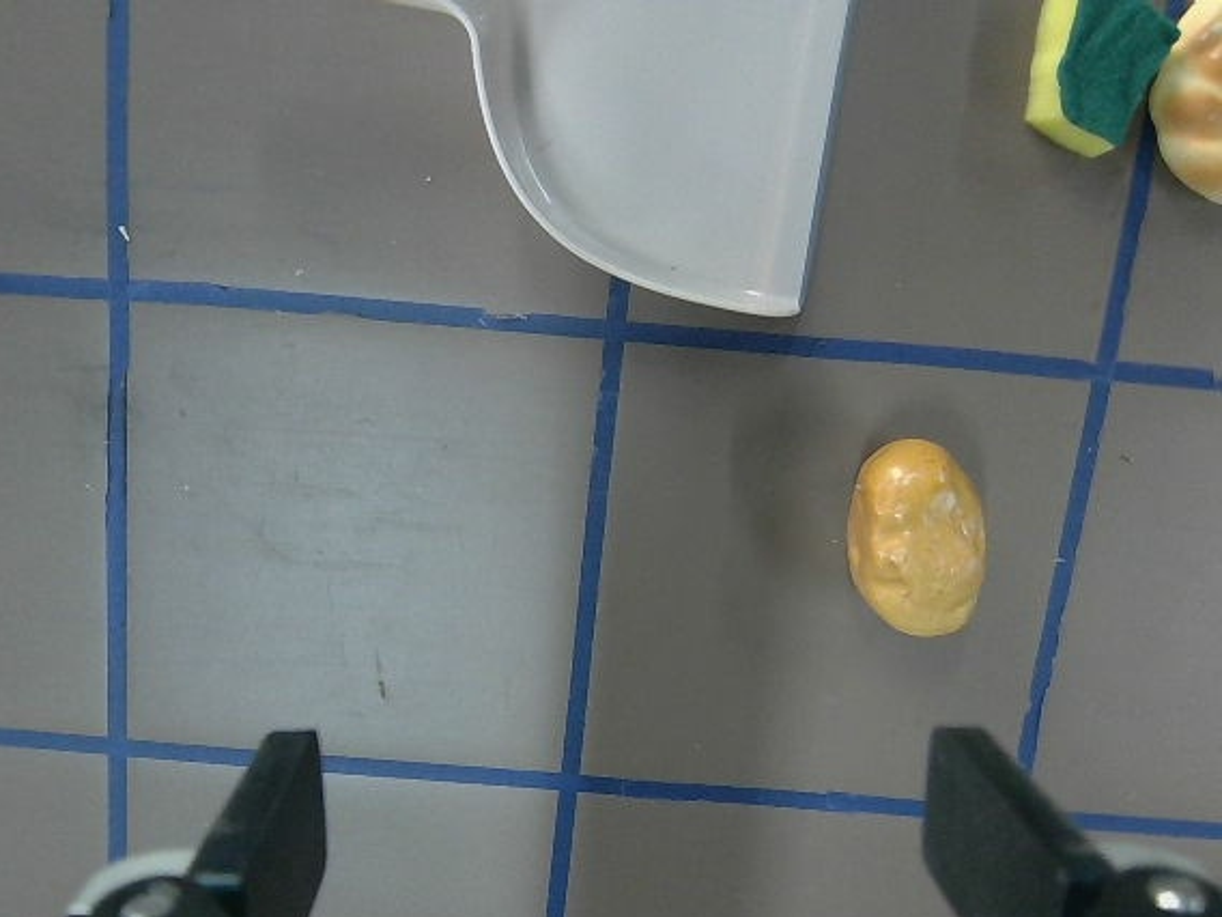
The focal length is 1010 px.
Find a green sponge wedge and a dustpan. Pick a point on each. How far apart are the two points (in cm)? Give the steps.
Green sponge wedge: at (1100, 48), depth ≈ 43.0 cm
Dustpan: at (659, 128), depth ≈ 46.0 cm
Offset across the image ≈ 18.8 cm
Depth offset = 46.0 - 43.0 = 3.0 cm
Total distance = sqrt(offset across the image^2 + depth offset^2) = sqrt(18.8^2 + 3.0^2) = 19.0 cm
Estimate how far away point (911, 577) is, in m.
0.45
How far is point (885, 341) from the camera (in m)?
0.48
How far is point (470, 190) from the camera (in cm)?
46.9
